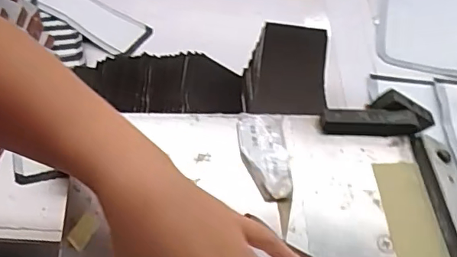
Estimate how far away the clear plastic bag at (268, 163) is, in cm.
39.7
